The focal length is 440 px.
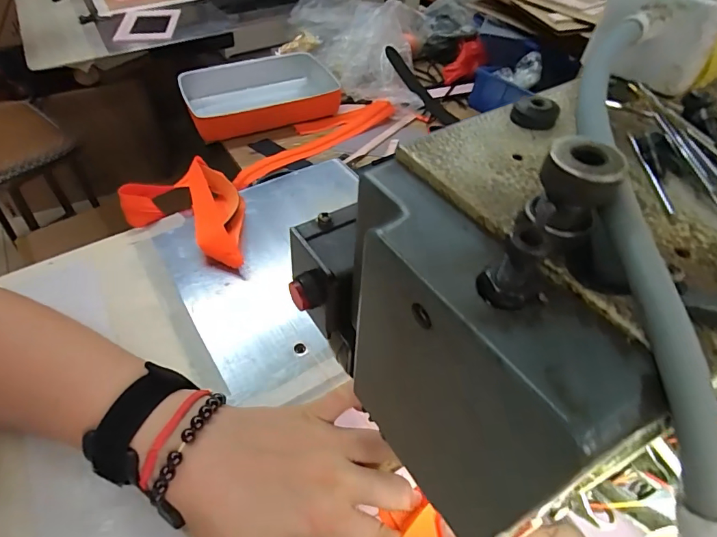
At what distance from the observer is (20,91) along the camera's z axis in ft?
4.268

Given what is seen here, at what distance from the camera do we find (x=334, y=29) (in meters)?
0.929

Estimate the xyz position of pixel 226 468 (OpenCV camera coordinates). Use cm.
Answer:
(-7.2, 10.7, 23.0)

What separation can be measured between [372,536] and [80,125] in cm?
168.4

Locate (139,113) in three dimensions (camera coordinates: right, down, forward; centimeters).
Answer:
(-76.2, -54.0, 146.5)

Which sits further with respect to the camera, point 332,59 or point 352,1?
point 352,1

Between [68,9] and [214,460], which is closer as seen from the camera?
[214,460]

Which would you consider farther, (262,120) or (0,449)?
(262,120)

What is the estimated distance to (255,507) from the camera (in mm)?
229

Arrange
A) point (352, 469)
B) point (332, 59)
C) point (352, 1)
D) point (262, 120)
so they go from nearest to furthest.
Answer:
1. point (352, 469)
2. point (262, 120)
3. point (332, 59)
4. point (352, 1)

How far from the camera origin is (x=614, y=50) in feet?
0.573

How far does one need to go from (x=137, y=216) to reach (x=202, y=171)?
8.4 centimetres

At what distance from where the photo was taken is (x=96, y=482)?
289mm

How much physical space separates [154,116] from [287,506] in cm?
156.8

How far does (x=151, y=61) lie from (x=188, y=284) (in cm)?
118.3

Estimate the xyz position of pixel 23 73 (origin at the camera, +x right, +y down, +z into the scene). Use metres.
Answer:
(-1.162, -0.676, 1.427)

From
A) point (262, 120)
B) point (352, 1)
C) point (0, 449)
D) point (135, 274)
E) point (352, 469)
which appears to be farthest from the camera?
point (352, 1)

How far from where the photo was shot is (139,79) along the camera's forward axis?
134.3cm

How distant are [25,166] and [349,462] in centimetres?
114.2

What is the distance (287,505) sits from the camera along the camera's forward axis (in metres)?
0.234

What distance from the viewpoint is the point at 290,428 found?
10.15 inches

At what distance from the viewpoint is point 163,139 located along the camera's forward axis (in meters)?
1.580
